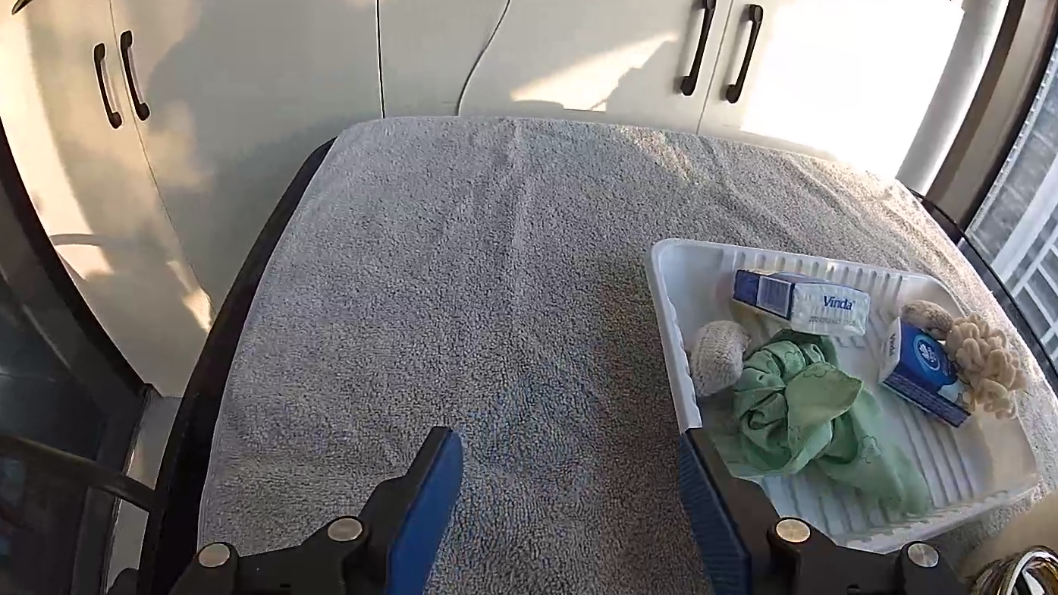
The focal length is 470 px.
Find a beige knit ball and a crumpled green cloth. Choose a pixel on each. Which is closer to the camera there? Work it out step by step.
Beige knit ball: pixel (717, 354), depth ~ 21.3 cm
Crumpled green cloth: pixel (805, 419), depth ~ 17.2 cm
Compare the depths: 17.2 < 21.3
Closer to the camera: crumpled green cloth
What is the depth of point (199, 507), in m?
0.155
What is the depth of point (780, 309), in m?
0.220
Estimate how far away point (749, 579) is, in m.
0.065
